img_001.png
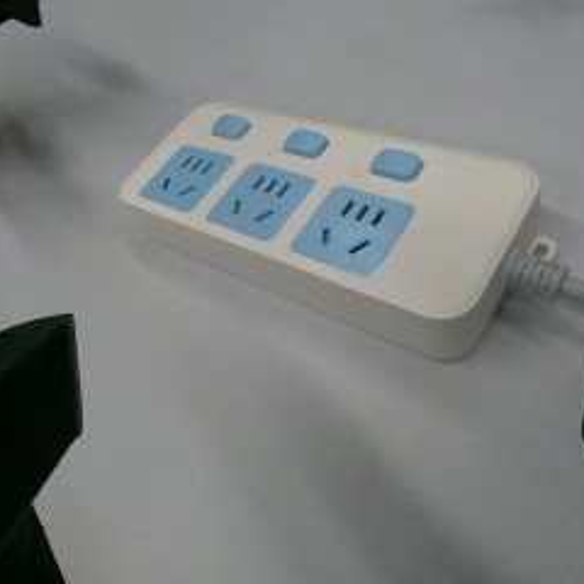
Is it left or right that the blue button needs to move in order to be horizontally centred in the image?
Left
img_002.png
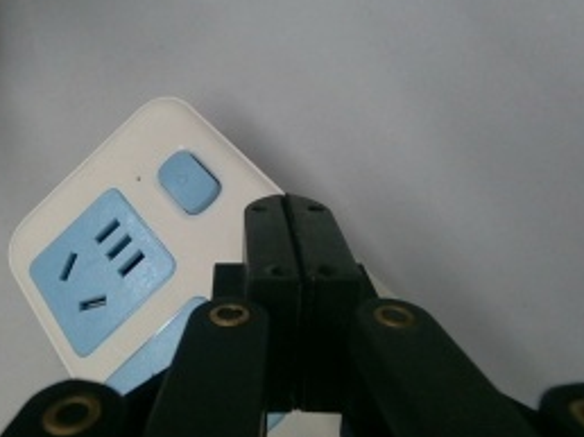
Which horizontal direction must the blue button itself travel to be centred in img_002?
Right
